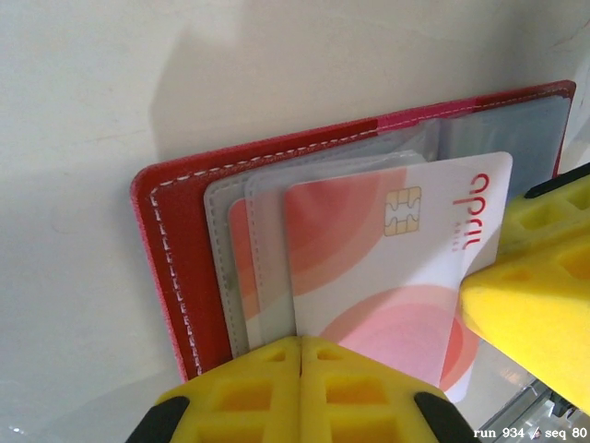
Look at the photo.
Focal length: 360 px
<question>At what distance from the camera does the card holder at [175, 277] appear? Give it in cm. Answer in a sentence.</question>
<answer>From the viewpoint of this photo, the card holder at [175, 277] is 7.1 cm away.</answer>
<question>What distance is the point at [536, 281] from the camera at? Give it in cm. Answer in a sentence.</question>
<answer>The range from the camera to the point at [536, 281] is 8.0 cm.</answer>
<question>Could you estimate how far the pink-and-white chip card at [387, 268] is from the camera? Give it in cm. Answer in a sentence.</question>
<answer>The image puts the pink-and-white chip card at [387, 268] at a depth of 8.7 cm.</answer>
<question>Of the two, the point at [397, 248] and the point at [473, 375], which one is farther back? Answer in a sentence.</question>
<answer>Comparing how far the point at [397, 248] and the point at [473, 375] are from the camera, the farther is the point at [473, 375].</answer>
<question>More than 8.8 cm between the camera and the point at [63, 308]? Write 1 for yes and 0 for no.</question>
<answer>0</answer>
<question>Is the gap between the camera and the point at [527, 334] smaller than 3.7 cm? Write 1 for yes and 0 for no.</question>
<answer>0</answer>
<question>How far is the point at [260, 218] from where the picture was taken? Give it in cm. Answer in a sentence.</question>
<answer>The distance from the camera to the point at [260, 218] is 7.2 cm.</answer>
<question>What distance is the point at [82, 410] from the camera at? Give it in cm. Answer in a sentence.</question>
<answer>From the viewpoint of this photo, the point at [82, 410] is 7.3 cm away.</answer>
